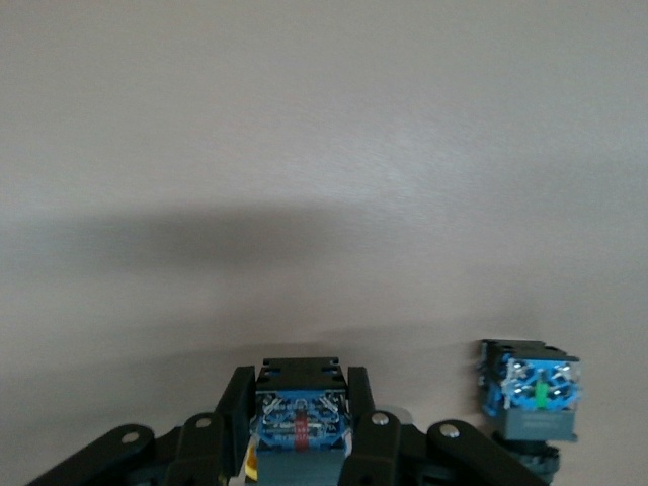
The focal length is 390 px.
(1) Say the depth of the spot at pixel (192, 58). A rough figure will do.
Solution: 17 centimetres
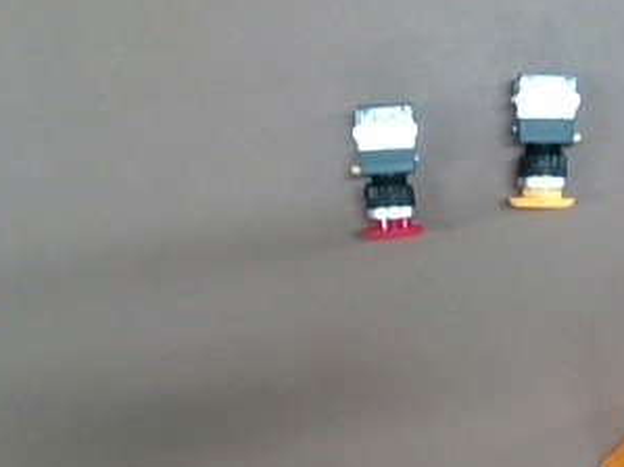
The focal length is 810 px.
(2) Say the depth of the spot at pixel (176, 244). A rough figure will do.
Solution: 52 centimetres
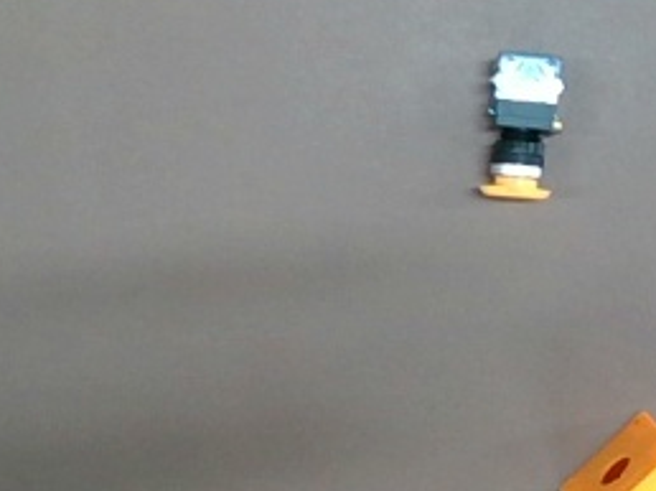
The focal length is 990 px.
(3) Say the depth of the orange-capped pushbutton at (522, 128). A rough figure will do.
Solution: 54 centimetres
